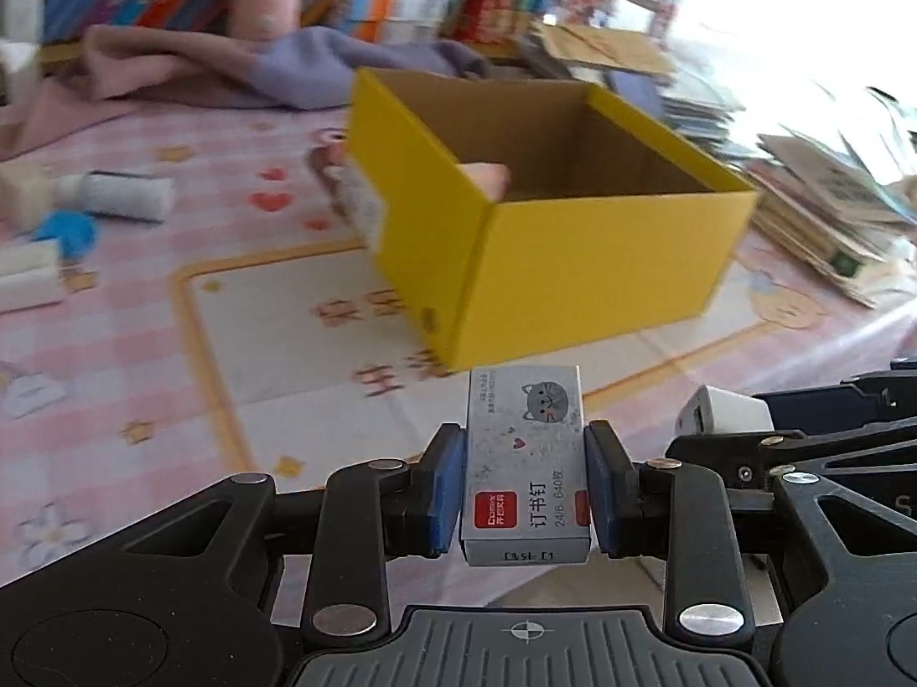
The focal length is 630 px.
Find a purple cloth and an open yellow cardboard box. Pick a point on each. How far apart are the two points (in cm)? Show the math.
Purple cloth: at (235, 69), depth: about 58.1 cm
Open yellow cardboard box: at (588, 278), depth: about 39.3 cm
Offset in the image plane: about 41.3 cm
Depth offset = 58.1 - 39.3 = 18.8 cm
Total distance = sqrt(offset in the image plane^2 + depth offset^2) = sqrt(41.3^2 + 18.8^2) = 45.4 cm
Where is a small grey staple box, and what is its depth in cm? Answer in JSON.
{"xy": [525, 446], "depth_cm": 13.2}
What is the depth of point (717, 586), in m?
0.066
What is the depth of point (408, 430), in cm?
33.5
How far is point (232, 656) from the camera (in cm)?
5.0
